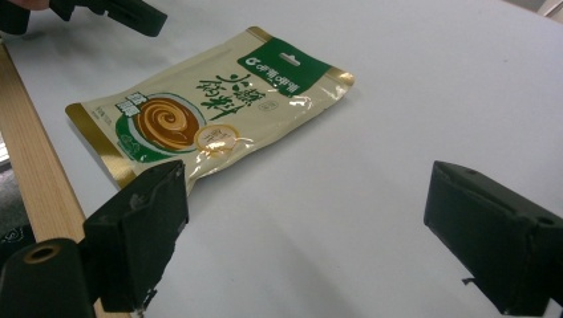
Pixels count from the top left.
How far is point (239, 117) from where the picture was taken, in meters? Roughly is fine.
0.21 meters
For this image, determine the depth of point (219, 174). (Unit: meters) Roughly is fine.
0.19 meters
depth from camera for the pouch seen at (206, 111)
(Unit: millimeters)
211 millimeters
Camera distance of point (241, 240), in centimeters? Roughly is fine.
17 centimeters
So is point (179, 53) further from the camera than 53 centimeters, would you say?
Nope
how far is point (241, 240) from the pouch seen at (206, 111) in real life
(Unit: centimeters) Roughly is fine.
10 centimeters
